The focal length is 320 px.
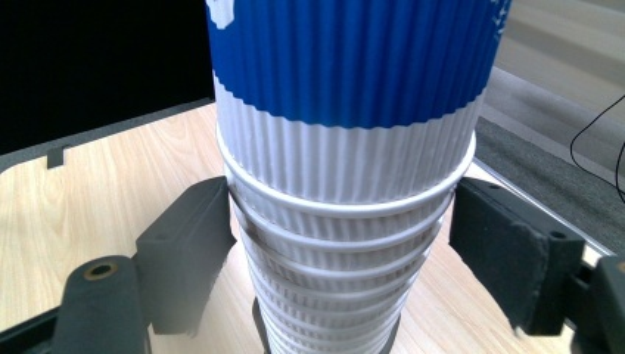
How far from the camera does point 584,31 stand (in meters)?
1.21

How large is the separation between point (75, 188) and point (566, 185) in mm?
1618

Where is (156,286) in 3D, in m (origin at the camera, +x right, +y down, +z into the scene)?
(-0.033, 0.023, 0.067)

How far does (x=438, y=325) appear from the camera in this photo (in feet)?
1.02

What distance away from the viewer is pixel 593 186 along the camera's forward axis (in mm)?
1291

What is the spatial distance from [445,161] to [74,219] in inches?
18.52

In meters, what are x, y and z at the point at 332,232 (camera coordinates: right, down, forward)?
(0.004, 0.012, 0.070)

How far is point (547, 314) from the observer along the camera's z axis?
70 millimetres

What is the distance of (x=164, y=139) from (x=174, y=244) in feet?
1.61

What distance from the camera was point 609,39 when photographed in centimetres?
116.0

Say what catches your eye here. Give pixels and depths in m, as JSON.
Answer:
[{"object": "nested rims", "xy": [339, 221], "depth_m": 0.068}]

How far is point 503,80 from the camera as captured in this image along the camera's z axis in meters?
1.57

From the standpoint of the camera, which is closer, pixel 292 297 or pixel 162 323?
pixel 162 323

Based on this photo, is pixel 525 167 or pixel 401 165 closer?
pixel 401 165

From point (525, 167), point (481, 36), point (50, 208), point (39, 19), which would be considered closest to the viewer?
point (481, 36)

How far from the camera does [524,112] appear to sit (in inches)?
60.52

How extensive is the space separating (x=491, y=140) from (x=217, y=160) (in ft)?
4.72

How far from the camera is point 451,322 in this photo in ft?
1.03
